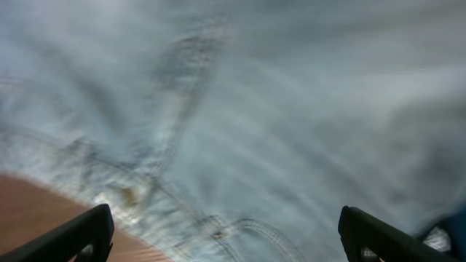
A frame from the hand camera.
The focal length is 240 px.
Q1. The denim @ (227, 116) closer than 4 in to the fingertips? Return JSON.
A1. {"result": false}

